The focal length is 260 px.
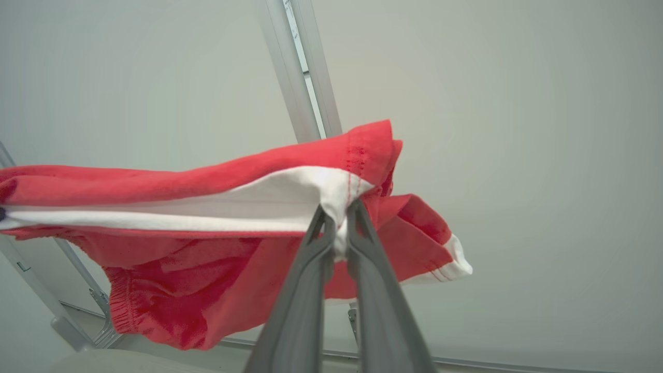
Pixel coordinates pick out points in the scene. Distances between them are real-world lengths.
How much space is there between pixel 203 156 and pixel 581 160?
0.496m

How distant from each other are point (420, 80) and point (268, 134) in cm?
20.4

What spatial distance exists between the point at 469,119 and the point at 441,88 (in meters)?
0.046

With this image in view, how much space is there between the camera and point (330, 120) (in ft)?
1.104

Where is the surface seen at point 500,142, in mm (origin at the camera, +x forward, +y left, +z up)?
(279, -188, 47)

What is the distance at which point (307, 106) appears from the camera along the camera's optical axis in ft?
1.103

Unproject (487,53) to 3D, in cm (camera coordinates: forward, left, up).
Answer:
(25.8, -16.2, 13.6)

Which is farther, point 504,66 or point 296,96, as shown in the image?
point 296,96

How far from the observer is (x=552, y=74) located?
25.7 cm

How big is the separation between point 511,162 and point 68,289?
4.298ft

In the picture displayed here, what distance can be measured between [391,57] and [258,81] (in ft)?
0.593

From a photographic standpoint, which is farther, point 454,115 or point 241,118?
point 241,118

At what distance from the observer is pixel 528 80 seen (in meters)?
0.260

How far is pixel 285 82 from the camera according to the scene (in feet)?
1.122

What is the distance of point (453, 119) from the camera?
11.05 inches

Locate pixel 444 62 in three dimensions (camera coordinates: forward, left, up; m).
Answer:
(0.267, -0.120, 0.130)

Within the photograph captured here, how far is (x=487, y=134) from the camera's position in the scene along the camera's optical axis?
0.913ft

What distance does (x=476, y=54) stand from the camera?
0.259 m

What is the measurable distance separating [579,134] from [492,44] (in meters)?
0.139

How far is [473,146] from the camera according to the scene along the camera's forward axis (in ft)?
0.946
